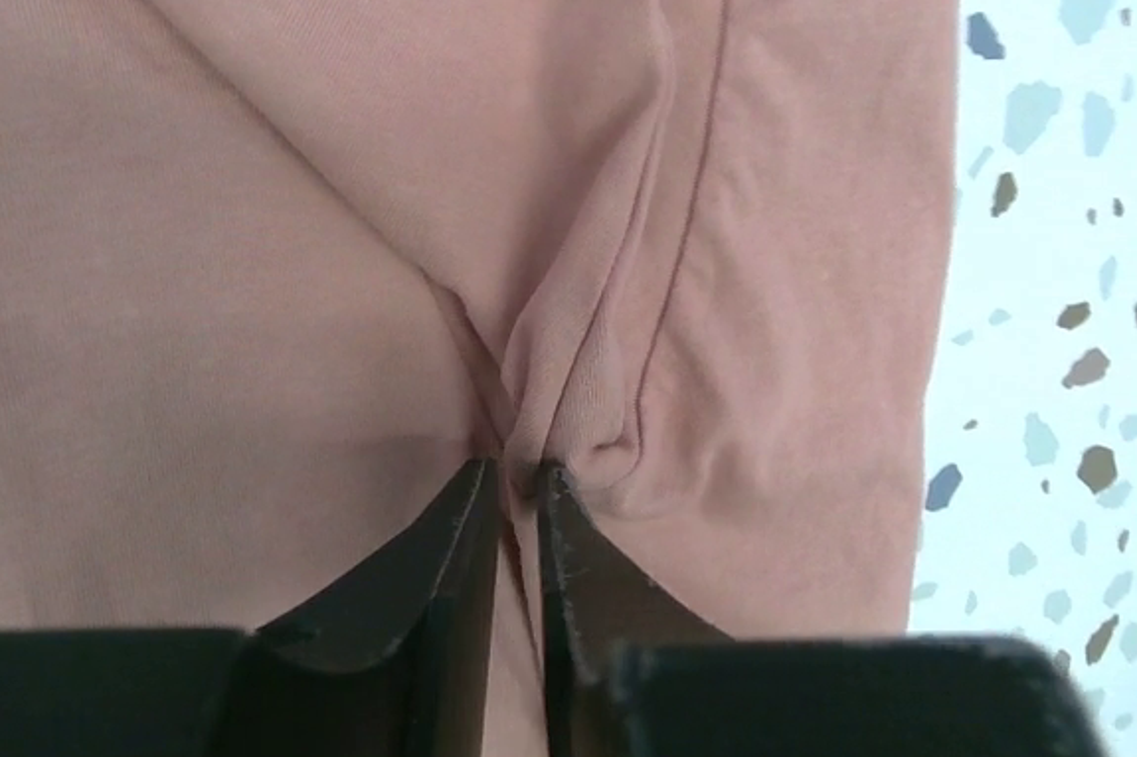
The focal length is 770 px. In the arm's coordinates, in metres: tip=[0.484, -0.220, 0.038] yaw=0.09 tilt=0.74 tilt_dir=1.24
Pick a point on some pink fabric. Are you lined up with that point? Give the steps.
Pink fabric: pixel (337, 186)
Going straight down, the gripper lands at: (502, 463)
Gap right in the picture ≈ -0.030 m
Gap up in the picture ≈ 0.054 m
Picture right, in the arm's axes = (cos(yaw), sin(yaw)) = (cos(0.09), sin(0.09)) = (0.996, 0.090)
Picture up, in the arm's axes = (-sin(yaw), cos(yaw)) = (-0.090, 0.996)
Move = gap right * picture right + gap up * picture up = -0.030 * (0.996, 0.090) + 0.054 * (-0.090, 0.996) = (-0.035, 0.051) m
New position = tip + move = (0.484, -0.220) + (-0.035, 0.051) = (0.449, -0.169) m
Length of the move = sqrt((-0.035)^2 + 0.051^2) = 0.062 m
Lined up (within 0.02 m)? 0.062 >= 0.02, so no
